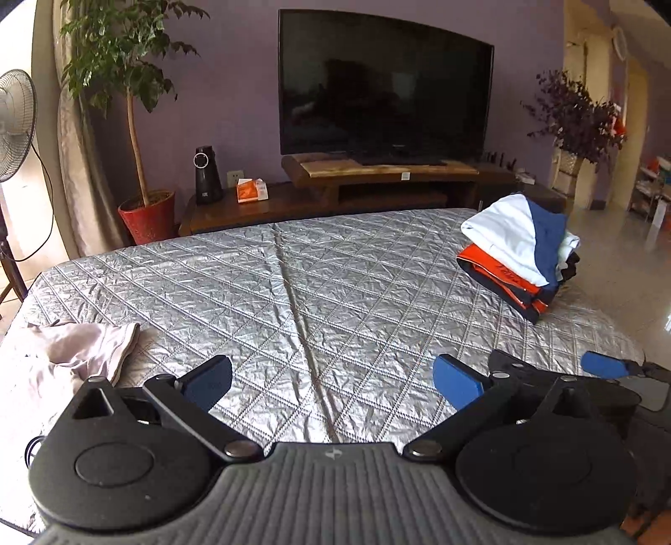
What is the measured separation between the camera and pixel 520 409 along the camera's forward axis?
0.084 meters

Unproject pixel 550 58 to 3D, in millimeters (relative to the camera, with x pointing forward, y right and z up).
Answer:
(1332, 1510, 1585)

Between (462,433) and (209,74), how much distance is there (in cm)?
149.3

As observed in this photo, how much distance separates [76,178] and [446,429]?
118.8 cm

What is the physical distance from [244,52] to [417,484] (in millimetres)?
1517

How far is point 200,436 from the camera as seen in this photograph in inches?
2.55

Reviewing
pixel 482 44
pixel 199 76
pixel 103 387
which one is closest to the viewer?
pixel 103 387

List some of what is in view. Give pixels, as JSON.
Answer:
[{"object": "wooden stand", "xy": [377, 172]}, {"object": "plant", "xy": [147, 89]}, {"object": "quilt", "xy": [318, 268]}]

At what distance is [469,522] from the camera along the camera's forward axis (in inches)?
1.49

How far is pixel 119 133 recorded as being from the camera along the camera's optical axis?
3.478 feet

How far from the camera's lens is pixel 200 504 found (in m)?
0.042

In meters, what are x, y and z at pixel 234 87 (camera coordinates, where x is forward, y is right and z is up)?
(1.126, -0.439, 0.869)

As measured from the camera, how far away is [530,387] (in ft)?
0.279

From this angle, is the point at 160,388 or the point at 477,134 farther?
the point at 477,134

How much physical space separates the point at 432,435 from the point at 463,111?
1283 mm

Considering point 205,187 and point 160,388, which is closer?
point 160,388

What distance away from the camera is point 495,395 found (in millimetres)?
83

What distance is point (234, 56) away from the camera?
1.048 meters
